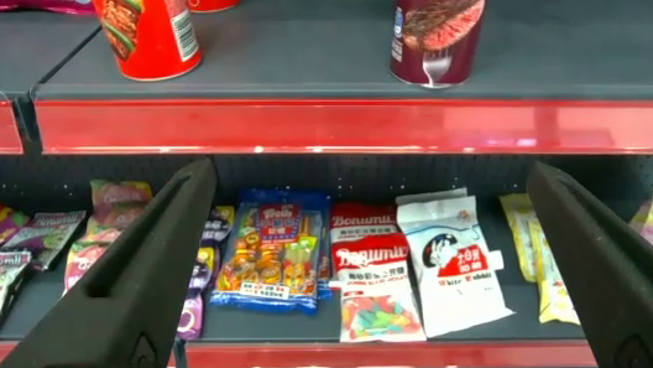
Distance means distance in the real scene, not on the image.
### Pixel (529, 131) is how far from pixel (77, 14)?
0.462 m.

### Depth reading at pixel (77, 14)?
0.444 m.

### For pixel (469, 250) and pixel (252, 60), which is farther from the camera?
Pixel (469, 250).

